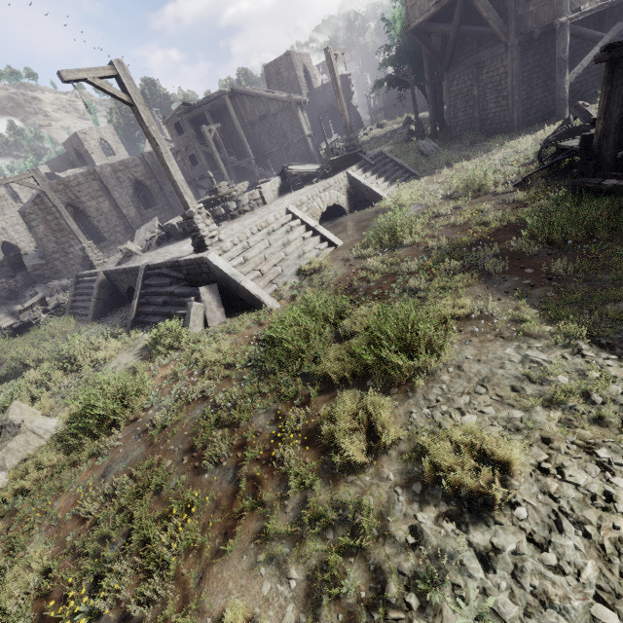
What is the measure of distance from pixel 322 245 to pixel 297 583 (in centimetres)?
874

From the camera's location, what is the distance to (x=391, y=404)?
4.10 metres

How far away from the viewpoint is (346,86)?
37.8 meters

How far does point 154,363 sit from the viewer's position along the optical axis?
7441 millimetres

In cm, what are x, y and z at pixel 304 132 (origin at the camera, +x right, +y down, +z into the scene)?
(-69, -1677, 2925)

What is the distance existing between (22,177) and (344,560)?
1857 centimetres

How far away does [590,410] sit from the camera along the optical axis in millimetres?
3156

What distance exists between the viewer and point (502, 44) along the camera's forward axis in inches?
593

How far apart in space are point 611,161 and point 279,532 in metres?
9.31

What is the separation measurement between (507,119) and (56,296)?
1027 inches

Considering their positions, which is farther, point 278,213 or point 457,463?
point 278,213

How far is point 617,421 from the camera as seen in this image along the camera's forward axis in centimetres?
299

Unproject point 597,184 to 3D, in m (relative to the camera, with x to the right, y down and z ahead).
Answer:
(6.11, -2.72, 6.66)

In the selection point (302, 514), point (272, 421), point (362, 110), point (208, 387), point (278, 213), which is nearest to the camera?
point (302, 514)

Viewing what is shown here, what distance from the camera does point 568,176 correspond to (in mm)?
7238

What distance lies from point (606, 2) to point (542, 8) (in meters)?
2.39

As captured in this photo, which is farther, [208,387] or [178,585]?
[208,387]

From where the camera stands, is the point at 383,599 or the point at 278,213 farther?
the point at 278,213

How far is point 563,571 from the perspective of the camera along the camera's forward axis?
2.28 meters

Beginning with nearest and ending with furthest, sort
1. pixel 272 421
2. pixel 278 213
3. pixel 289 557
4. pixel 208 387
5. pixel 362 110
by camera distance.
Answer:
pixel 289 557
pixel 272 421
pixel 208 387
pixel 278 213
pixel 362 110

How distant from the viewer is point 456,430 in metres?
3.29

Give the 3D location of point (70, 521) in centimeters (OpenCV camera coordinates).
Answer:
(-333, 290, 431)

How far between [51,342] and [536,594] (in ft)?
51.0
